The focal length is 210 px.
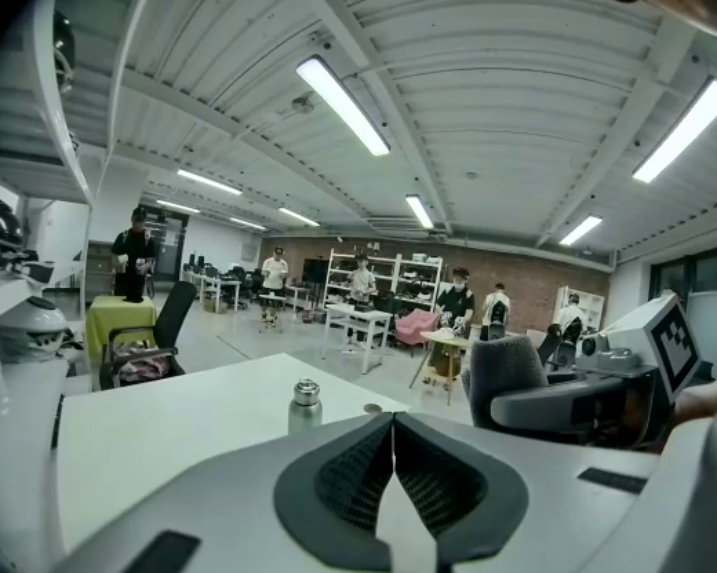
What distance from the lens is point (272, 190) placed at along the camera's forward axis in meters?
4.40

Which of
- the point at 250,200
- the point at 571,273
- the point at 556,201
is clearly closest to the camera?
the point at 556,201

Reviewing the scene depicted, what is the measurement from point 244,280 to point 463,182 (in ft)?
17.83

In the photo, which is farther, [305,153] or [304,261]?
[304,261]

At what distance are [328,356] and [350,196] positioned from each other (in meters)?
3.12

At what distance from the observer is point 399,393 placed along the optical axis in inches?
83.79

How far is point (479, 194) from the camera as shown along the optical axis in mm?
2885

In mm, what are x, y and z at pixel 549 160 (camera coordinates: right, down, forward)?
(2046, -1501, 1592)

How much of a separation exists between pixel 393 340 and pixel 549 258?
3.82 meters

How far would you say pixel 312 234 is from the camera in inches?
221.27

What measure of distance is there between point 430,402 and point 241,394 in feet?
6.71

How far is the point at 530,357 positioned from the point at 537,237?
5.04m

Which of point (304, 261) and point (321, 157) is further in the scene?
point (304, 261)

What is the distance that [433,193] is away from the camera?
290.3 centimetres

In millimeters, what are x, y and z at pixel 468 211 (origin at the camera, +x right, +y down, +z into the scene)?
(2021, -1472, 3532)

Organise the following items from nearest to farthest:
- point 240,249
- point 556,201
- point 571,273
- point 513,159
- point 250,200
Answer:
point 513,159
point 556,201
point 571,273
point 250,200
point 240,249

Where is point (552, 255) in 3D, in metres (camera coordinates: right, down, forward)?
(3.974, -0.765, 3.261)

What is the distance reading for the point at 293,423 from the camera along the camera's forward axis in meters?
0.38

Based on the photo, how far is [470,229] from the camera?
4.22 metres

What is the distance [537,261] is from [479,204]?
2001 millimetres

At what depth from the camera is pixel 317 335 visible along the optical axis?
4031 mm

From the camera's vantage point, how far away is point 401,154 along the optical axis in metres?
2.53

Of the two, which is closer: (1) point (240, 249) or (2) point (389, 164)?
(2) point (389, 164)
